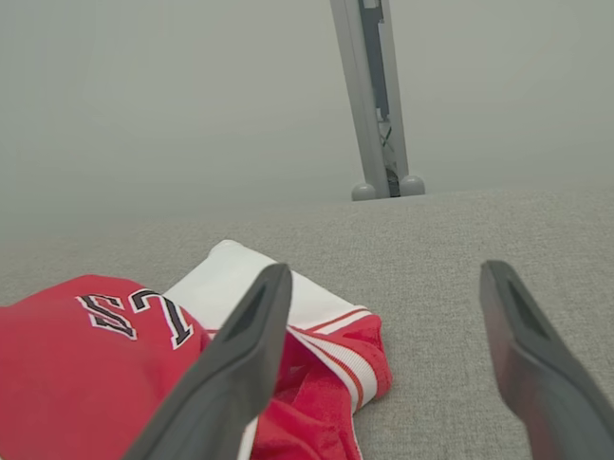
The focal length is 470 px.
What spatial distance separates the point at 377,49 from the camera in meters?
0.636

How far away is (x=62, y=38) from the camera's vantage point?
27.24 inches

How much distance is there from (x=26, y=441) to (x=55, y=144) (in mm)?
690

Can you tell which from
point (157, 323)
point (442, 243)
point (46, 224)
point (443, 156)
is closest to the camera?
point (157, 323)

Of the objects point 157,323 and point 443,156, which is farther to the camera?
point 443,156

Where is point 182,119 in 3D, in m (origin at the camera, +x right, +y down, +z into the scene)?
(-0.181, -0.163, 0.730)

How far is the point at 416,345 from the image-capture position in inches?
10.04

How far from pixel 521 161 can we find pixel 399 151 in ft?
0.616

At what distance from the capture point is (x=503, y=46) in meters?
0.590

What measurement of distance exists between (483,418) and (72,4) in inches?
28.06

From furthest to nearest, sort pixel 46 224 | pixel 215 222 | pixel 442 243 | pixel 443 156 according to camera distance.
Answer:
pixel 46 224
pixel 443 156
pixel 215 222
pixel 442 243

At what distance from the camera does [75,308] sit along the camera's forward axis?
0.241m

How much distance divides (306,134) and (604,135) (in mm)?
438

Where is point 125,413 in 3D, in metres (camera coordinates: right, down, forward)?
(-0.067, 0.069, 0.186)

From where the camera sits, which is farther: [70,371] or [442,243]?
[442,243]

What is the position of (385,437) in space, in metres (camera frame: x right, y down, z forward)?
(0.036, 0.097, 0.213)

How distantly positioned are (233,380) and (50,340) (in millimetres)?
171

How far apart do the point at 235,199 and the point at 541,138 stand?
0.484 m

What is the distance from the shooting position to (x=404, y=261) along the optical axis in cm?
32.8

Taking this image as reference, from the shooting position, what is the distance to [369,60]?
64.8 centimetres

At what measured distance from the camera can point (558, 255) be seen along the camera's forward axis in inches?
11.65

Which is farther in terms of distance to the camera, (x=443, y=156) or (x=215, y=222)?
(x=443, y=156)

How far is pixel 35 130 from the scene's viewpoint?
77.6 centimetres
